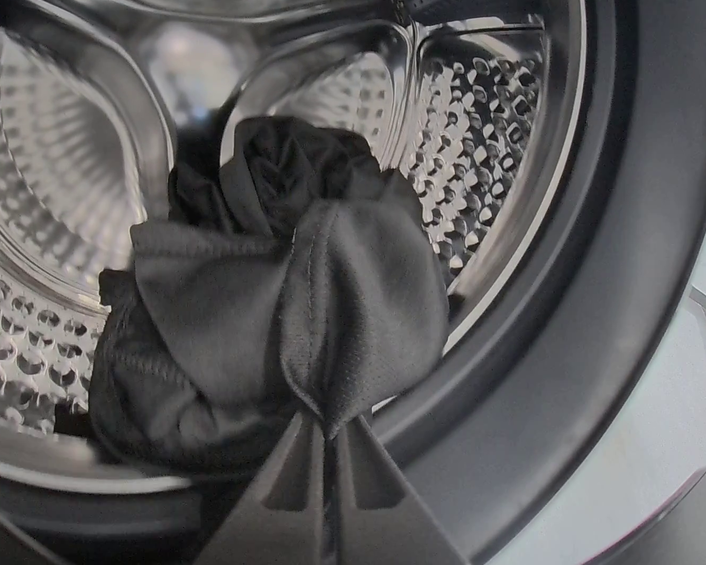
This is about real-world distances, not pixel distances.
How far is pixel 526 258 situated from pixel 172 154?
0.795ft

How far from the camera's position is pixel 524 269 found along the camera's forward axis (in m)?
0.121

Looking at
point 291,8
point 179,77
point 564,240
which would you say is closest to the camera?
point 564,240

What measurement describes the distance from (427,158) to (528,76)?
139 millimetres

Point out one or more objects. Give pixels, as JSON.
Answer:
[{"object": "drum", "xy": [26, 171]}, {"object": "dark garment", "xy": [271, 298]}]

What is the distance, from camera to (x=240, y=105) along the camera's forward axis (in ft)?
0.599

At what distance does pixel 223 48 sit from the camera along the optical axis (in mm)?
150

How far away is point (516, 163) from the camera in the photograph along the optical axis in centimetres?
21.5

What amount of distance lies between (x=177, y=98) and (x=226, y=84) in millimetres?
40

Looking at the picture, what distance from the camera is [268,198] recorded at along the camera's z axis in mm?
99

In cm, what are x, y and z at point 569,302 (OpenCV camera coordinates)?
(9.6, 1.0, 10.6)

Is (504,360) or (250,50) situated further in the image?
(250,50)

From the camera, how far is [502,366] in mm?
112

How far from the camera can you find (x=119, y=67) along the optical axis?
0.117m

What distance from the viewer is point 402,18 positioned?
230 millimetres

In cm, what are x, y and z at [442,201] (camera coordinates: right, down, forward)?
(9.8, -8.6, 28.5)

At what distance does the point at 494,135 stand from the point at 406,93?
129 millimetres

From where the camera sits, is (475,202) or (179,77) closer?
(179,77)
